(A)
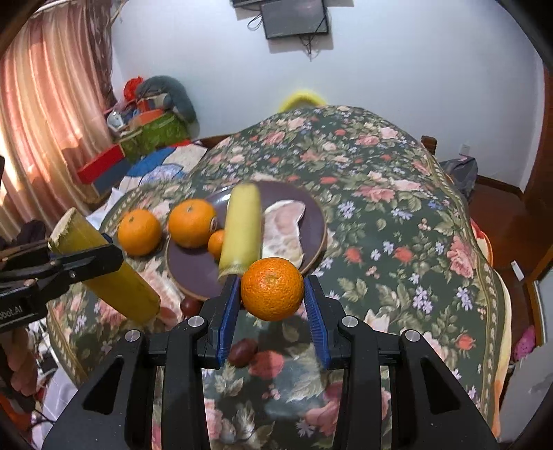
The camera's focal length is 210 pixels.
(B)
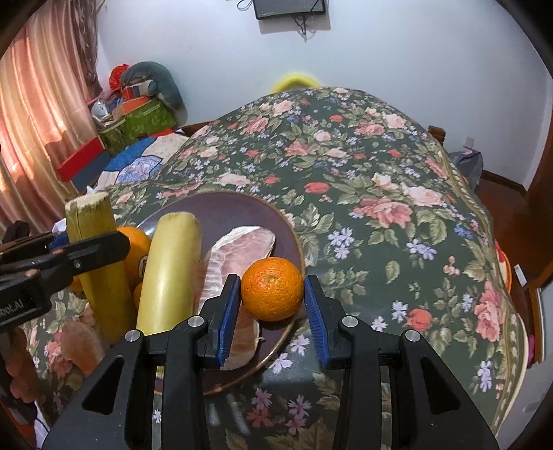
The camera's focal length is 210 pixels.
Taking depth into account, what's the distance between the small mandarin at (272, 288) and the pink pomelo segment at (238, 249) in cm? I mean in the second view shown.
I'd say 5.9 centimetres.

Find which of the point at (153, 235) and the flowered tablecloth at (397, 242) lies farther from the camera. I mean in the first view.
Probably the point at (153, 235).

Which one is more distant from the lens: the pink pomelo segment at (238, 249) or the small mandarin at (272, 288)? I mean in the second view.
I think the pink pomelo segment.

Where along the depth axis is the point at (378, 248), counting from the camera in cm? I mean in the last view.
The depth is 15.7 centimetres.

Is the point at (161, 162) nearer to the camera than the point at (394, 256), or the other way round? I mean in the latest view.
The closer one is the point at (394, 256).

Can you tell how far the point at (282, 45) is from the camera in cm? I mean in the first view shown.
I'd estimate 98.4 centimetres.

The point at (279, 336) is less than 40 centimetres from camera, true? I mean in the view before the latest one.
yes

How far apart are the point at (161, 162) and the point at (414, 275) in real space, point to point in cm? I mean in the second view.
90.3 centimetres

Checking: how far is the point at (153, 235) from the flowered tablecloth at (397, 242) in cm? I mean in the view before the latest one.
About 30.0 centimetres, straight-line.

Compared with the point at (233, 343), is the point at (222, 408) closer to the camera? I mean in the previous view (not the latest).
yes

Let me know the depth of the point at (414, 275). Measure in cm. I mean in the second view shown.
It's about 13.6 centimetres away.

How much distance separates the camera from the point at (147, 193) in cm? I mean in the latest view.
Looks like 28.0 centimetres.

